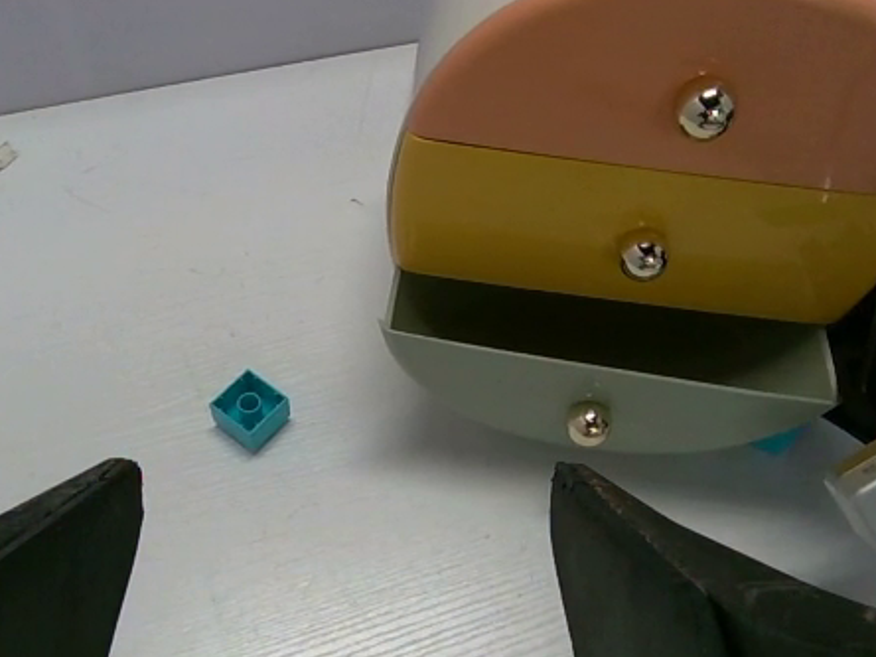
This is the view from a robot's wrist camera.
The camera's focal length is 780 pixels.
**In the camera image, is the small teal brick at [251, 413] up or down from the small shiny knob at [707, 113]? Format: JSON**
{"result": "down"}

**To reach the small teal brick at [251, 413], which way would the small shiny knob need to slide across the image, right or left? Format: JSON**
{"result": "left"}

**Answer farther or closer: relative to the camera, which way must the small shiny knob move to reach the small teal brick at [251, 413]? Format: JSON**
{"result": "farther"}

